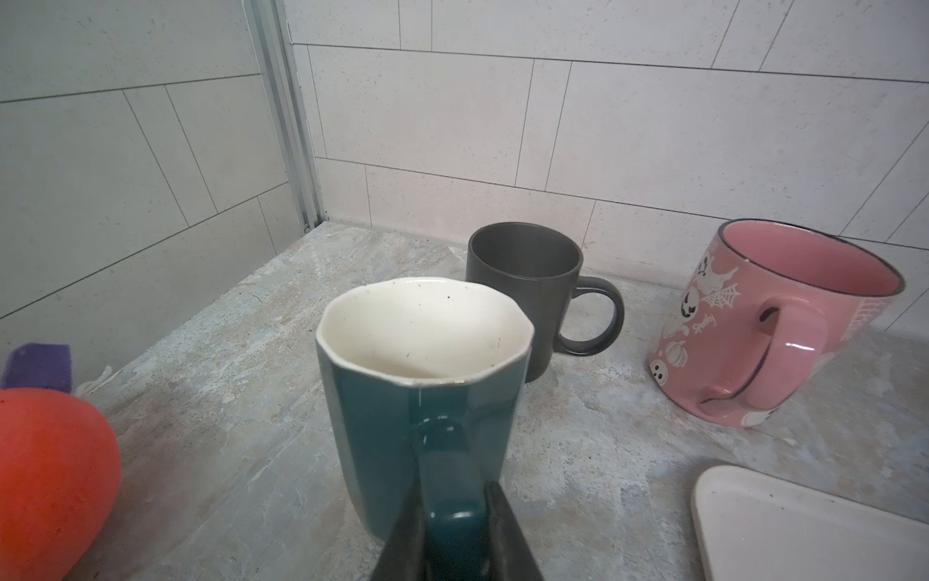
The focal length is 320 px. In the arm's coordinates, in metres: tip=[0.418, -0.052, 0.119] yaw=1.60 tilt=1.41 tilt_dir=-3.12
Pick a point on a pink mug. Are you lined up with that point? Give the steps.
Pink mug: pixel (788, 289)
Going straight down, the gripper lands: below the image
Gap right in the image ≈ 0.182 m
Gap up in the image ≈ 0.098 m
Image right, in the arm's axes = (cos(yaw), sin(yaw)) = (cos(1.60), sin(1.60)) = (-0.029, 1.000)
Image up, in the arm's axes = (-sin(yaw), cos(yaw)) = (-1.000, -0.029)
Move = gap right * image right + gap up * image up = 0.182 * (-0.029, 1.000) + 0.098 * (-1.000, -0.029) = (-0.103, 0.179) m
New position = tip + move = (0.418, -0.052) + (-0.103, 0.179) = (0.315, 0.127) m
Length of the move = sqrt((-0.103)^2 + 0.179^2) = 0.207 m
Lined up (within 0.02 m)? 0.207 >= 0.02, so no
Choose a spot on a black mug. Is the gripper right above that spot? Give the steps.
Black mug: pixel (524, 259)
Going straight down, the gripper lands: below the image
Gap right in the image ≈ 0.063 m
Gap up in the image ≈ 0.194 m
Image right, in the arm's axes = (cos(yaw), sin(yaw)) = (cos(1.60), sin(1.60)) = (-0.029, 1.000)
Image up, in the arm's axes = (-sin(yaw), cos(yaw)) = (-1.000, -0.029)
Move = gap right * image right + gap up * image up = 0.063 * (-0.029, 1.000) + 0.194 * (-1.000, -0.029) = (-0.196, 0.057) m
New position = tip + move = (0.418, -0.052) + (-0.196, 0.057) = (0.222, 0.005) m
Length of the move = sqrt((-0.196)^2 + 0.057^2) = 0.204 m
Lined up (within 0.02 m)? 0.204 >= 0.02, so no
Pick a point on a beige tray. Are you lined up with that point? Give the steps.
Beige tray: pixel (775, 529)
Going straight down, the gripper lands: below the image
Gap right in the image ≈ 0.189 m
Gap up in the image ≈ 0.030 m
Image right, in the arm's axes = (cos(yaw), sin(yaw)) = (cos(1.60), sin(1.60)) = (-0.029, 1.000)
Image up, in the arm's axes = (-sin(yaw), cos(yaw)) = (-1.000, -0.029)
Move = gap right * image right + gap up * image up = 0.189 * (-0.029, 1.000) + 0.030 * (-1.000, -0.029) = (-0.035, 0.188) m
New position = tip + move = (0.418, -0.052) + (-0.035, 0.188) = (0.383, 0.136) m
Length of the move = sqrt((-0.035)^2 + 0.188^2) = 0.191 m
Lined up (within 0.02 m)? 0.191 >= 0.02, so no
